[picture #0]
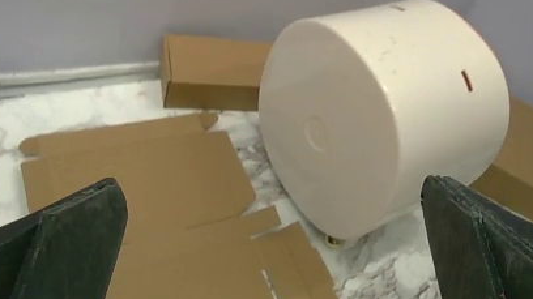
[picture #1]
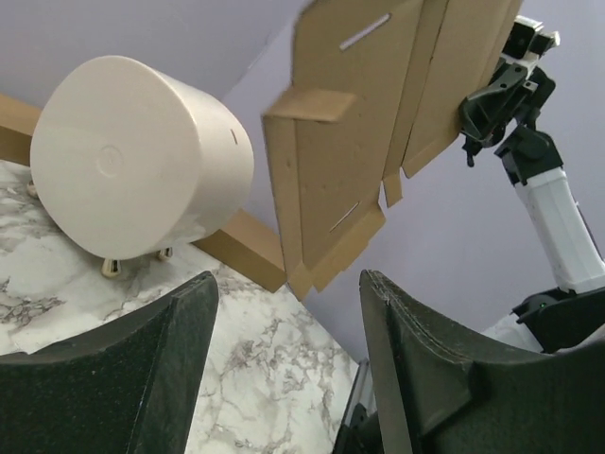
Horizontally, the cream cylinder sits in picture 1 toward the left.
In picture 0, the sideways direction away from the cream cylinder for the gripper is left.
